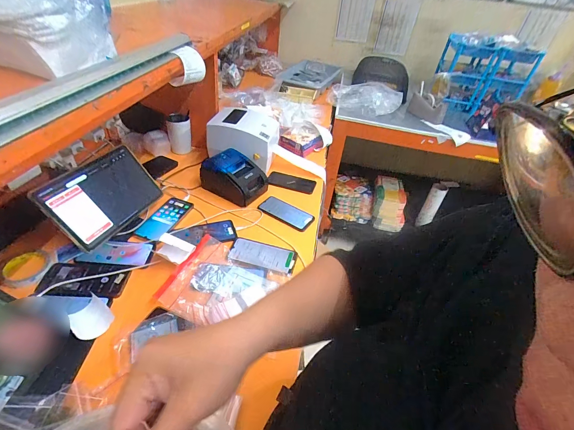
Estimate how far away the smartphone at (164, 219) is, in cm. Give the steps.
Edges: (143, 238), (185, 201)
True size across the view ≈ 15.4 cm
Apparent size = √((185 - 143)² + (238 - 201)²) = 56 px
Focal length ≈ 290 px
Distance from the camera = focal length × true size / apparent size = 290 × 15.4 / 56 = 79.8 cm
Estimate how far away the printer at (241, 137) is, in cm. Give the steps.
Edges: (207, 123), (277, 144)
True size across the view ≈ 25.9 cm
Apparent size = √((277 - 207)² + (144 - 123)²) = 73 px
Distance from the camera = focal length × true size / apparent size = 290 × 25.9 / 73 = 102.9 cm
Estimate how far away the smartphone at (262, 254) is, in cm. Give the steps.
Edges: (231, 247), (295, 264)
True size across the view ≈ 16.5 cm
Apparent size = √((295 - 231)² + (264 - 247)²) = 66 px
Distance from the camera = focal length × true size / apparent size = 290 × 16.5 / 66 = 72.5 cm
